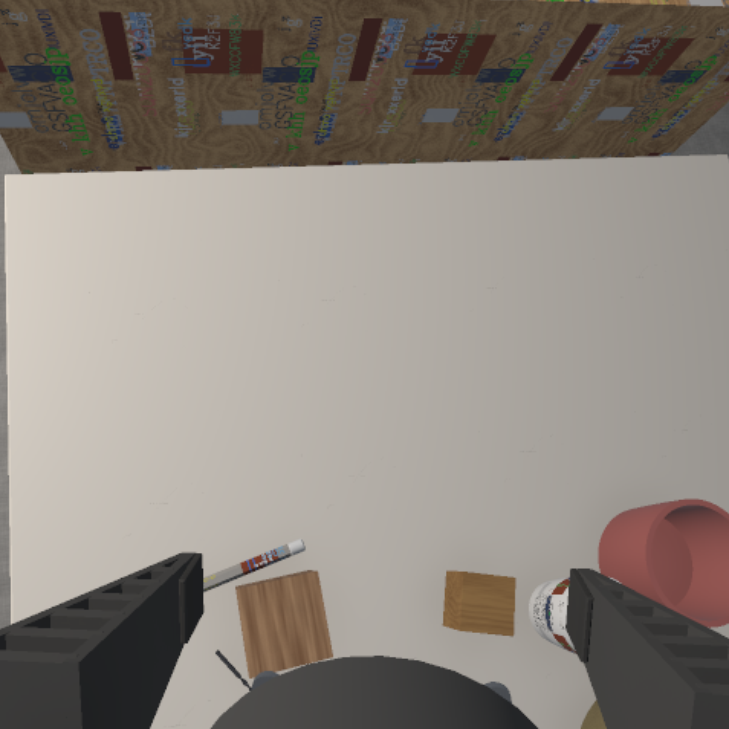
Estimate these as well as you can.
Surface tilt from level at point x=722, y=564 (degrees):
89°
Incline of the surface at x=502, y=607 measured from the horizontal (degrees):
0°
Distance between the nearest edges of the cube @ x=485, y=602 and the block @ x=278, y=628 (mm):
102 millimeters
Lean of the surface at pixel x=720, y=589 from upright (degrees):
1°
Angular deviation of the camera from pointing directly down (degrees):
20°
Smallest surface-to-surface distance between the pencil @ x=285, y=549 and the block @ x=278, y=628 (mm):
5 millimeters
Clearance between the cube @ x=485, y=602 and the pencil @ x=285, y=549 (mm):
123 millimeters
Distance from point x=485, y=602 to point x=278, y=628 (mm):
164 millimeters
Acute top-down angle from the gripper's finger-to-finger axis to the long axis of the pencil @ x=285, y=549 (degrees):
24°
